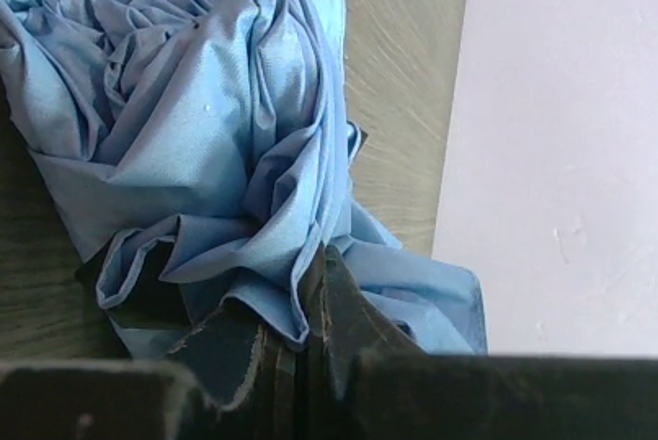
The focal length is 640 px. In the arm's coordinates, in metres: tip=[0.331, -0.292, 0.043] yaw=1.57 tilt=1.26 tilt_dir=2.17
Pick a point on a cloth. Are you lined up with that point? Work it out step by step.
Cloth: pixel (271, 246)
Where the gripper would land if lowered vertically: (295, 258)
Offset right in the image ≈ -0.041 m
Offset up in the image ≈ 0.022 m
Image right, in the arm's axes = (cos(yaw), sin(yaw)) = (cos(1.57), sin(1.57)) = (0.001, 1.000)
Image up, in the arm's axes = (-sin(yaw), cos(yaw)) = (-1.000, 0.001)
Move = offset right · image right + offset up · image up = -0.041 · (0.001, 1.000) + 0.022 · (-1.000, 0.001) = (-0.022, -0.041) m
New position = tip + move = (0.331, -0.292) + (-0.022, -0.041) = (0.309, -0.333) m
Distance to move = √((-0.022)² + (-0.041)²) = 0.047 m
Lined up (within 0.02 m)? 0.047 ≥ 0.02, so no
